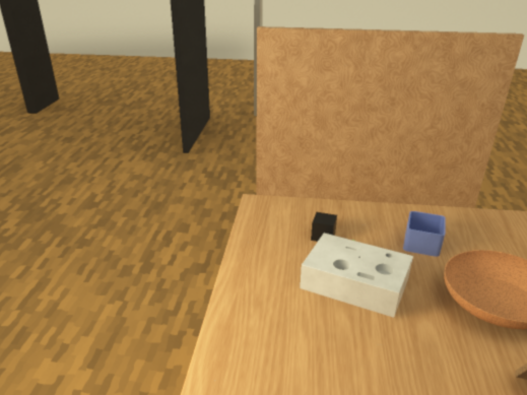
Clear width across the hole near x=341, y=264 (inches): 1.1
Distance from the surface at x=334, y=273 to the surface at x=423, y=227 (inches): 10.5
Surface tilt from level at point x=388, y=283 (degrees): 1
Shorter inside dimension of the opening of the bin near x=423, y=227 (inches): 2.2
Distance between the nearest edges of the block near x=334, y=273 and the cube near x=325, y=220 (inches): 1.6
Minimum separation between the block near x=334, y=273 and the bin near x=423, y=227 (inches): 3.1
